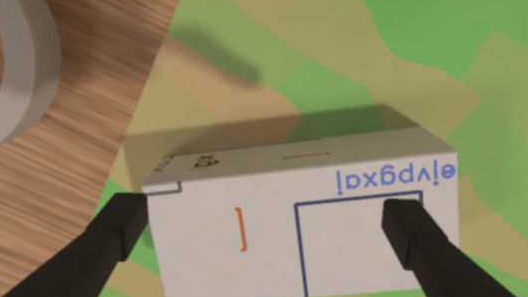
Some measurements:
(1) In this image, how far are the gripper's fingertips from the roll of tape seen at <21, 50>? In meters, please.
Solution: I estimate 0.137 m.
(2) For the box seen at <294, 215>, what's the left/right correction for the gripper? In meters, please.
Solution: Around 0.013 m to the right.
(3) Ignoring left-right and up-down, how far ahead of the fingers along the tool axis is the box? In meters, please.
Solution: About 0.051 m.
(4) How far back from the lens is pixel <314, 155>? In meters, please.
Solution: It's about 0.186 m away.
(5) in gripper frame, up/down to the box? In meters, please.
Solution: Should be 0.028 m down.
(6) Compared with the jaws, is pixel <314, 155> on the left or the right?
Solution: The answer is right.
